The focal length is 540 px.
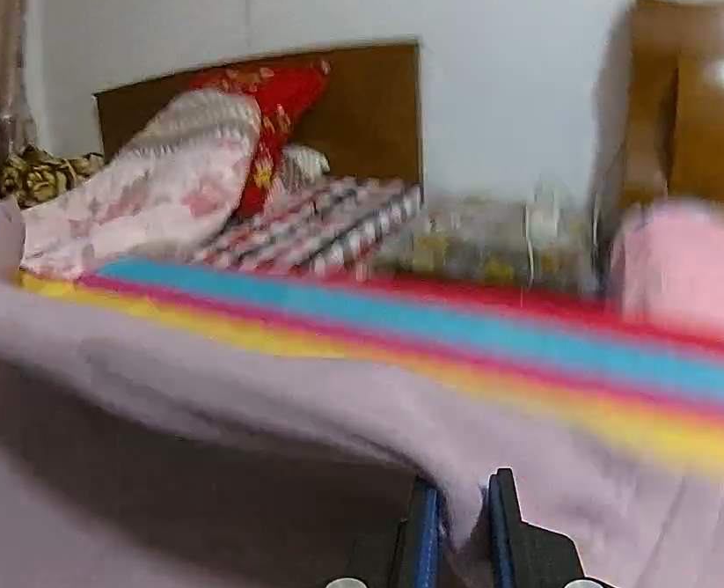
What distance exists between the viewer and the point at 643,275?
0.86 m

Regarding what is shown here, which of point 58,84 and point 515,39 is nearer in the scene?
point 515,39

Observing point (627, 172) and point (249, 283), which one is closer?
point (249, 283)

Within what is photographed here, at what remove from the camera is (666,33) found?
1.14 metres

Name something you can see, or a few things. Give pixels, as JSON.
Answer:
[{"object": "pants", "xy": [246, 378]}]

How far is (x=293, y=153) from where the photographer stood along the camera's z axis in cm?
172.1

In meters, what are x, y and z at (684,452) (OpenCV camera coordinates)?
(0.222, 0.108, 0.318)

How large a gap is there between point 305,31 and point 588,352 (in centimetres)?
158.1

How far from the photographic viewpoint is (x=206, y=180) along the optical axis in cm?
134.7

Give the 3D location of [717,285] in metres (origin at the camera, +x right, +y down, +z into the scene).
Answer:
(0.581, -0.028, 0.764)

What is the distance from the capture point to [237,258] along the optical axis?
1243mm

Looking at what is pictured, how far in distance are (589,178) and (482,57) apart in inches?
18.86

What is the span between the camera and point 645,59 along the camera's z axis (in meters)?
1.19

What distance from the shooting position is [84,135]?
226.4cm

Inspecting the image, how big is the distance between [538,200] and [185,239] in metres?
0.90

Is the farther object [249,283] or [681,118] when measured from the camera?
[681,118]

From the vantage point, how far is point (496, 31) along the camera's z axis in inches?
56.06

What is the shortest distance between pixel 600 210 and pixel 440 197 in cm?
48.3
